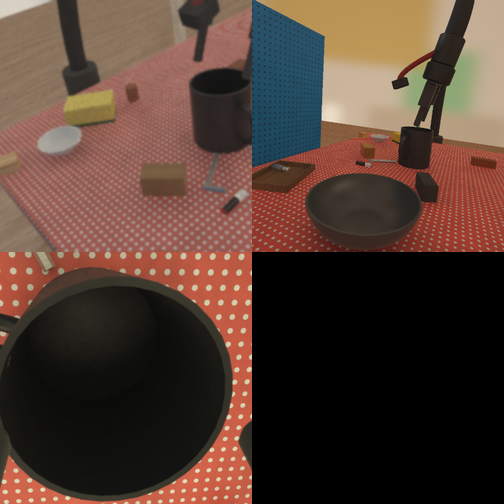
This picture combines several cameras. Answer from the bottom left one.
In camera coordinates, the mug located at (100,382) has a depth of 22 cm.
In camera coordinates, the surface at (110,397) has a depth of 23 cm.
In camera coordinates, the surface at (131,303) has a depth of 21 cm.
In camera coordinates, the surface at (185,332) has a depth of 16 cm.
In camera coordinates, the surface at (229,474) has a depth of 28 cm.
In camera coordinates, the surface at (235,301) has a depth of 22 cm.
